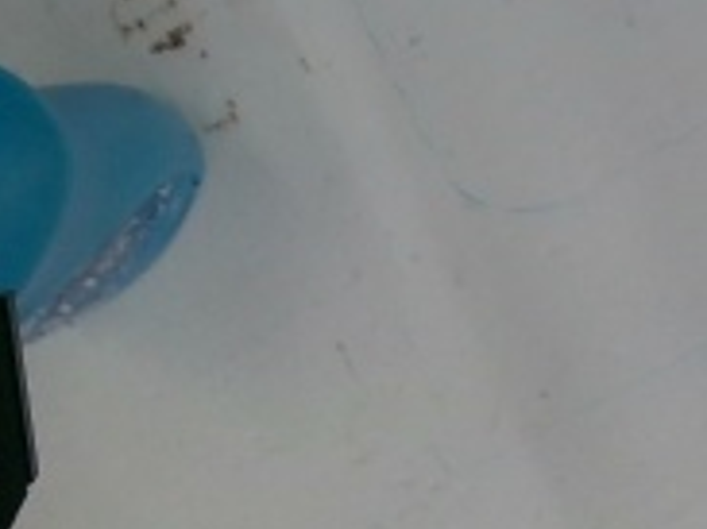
How far away from the viewer does pixel (x=627, y=152) sit in millimeters? Answer in a sentence.
=> From the viewpoint of this photo, pixel (x=627, y=152) is 301 mm away.
Checking: how far is pixel (x=407, y=1) from my camera right now in millimeters? Answer in a sentence.
=> The camera sees pixel (x=407, y=1) at a depth of 293 mm.
Estimate depth: pixel (x=593, y=94). Measure in millimeters. Answer in a sentence.
=> Along the camera's viewing axis, pixel (x=593, y=94) is 298 mm out.
Is pixel (x=681, y=32) more than 730 mm from where the picture was taken?
=> Nope.
Measure how far pixel (x=407, y=1) and pixel (x=701, y=461) are from each other. Measure in millimeters. Answer in a sentence.
=> In the real scene, pixel (x=407, y=1) and pixel (x=701, y=461) are separated by 200 mm, point to point.
Say the depth of pixel (x=353, y=137). Measure in millimeters. Answer in a sentence.
=> The depth of pixel (x=353, y=137) is 299 mm.
